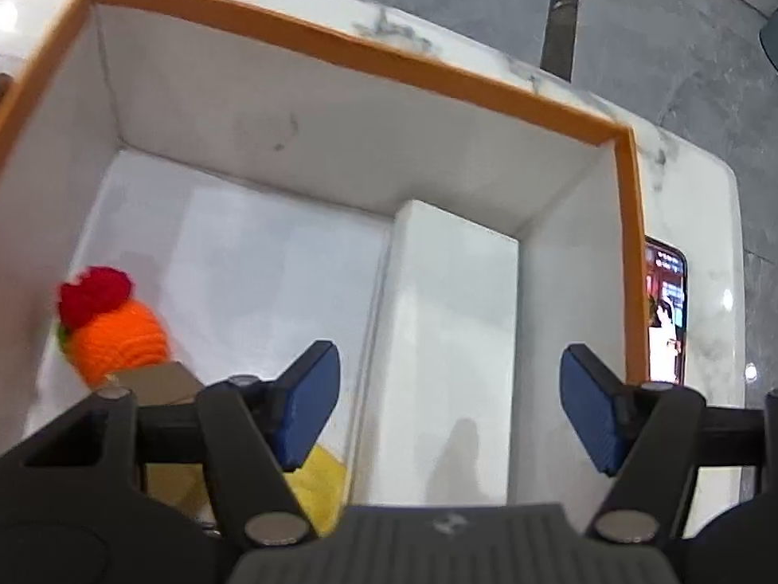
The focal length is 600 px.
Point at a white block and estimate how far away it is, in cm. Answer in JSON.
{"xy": [448, 339], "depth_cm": 25.1}
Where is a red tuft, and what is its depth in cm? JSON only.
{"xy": [96, 292], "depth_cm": 19.5}
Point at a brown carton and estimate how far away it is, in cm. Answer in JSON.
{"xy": [162, 383], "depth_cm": 19.0}
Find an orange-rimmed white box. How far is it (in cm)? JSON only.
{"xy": [353, 52], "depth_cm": 20.0}
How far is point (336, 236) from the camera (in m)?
0.283
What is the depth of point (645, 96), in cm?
107.5
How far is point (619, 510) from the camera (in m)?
0.061
